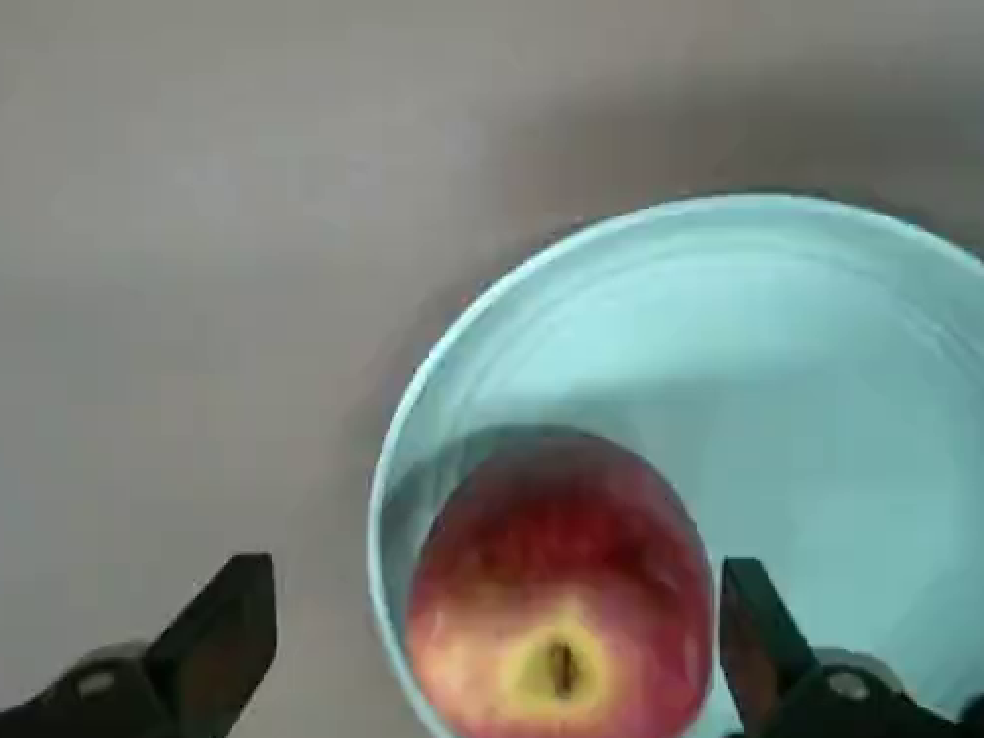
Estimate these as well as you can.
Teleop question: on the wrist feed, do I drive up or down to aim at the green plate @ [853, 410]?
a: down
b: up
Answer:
b
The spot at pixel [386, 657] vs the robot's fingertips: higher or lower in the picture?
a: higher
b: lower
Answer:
b
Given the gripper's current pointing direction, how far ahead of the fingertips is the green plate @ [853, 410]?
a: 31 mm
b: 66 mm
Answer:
b
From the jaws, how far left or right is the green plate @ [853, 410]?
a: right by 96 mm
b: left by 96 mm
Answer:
a
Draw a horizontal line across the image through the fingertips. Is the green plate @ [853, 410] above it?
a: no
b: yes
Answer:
b
